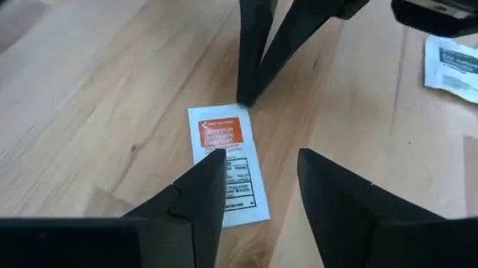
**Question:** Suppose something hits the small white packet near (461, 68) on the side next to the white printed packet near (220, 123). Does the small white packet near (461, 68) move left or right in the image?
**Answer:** right

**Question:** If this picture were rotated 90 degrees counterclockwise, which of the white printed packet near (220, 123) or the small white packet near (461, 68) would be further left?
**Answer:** the small white packet

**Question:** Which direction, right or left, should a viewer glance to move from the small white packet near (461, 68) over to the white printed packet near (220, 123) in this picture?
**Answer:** left

